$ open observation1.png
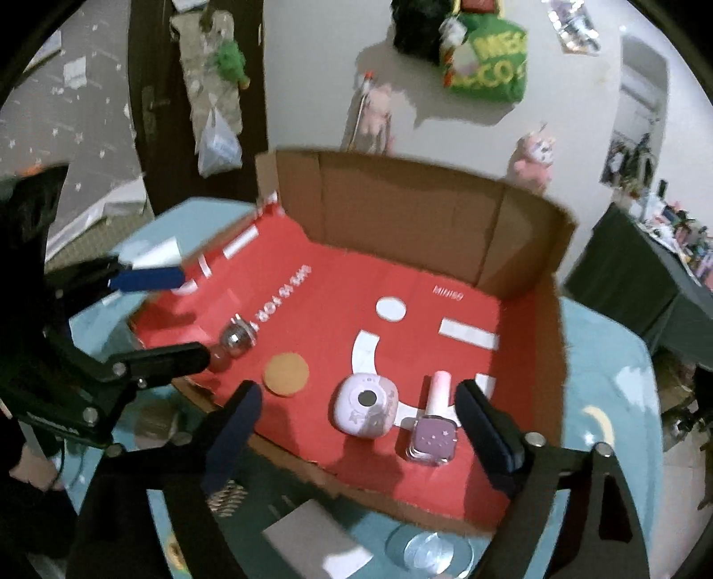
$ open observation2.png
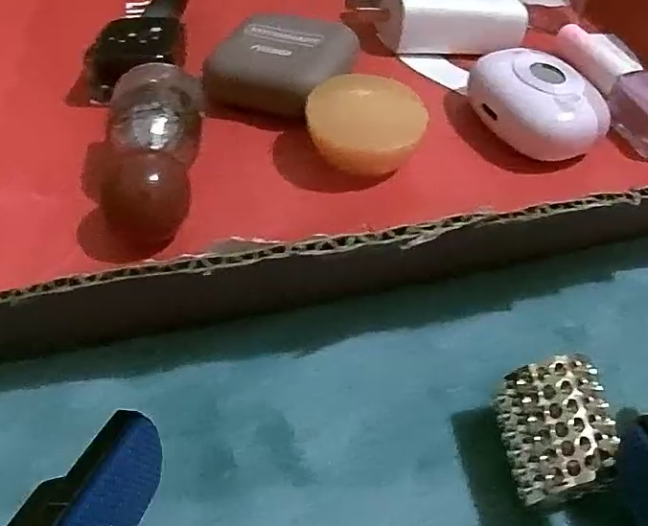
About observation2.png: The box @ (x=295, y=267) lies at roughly 4.8 inches from the camera.
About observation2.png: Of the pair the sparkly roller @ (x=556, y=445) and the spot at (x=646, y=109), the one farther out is the spot at (x=646, y=109).
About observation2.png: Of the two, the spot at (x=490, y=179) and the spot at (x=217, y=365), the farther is the spot at (x=490, y=179).
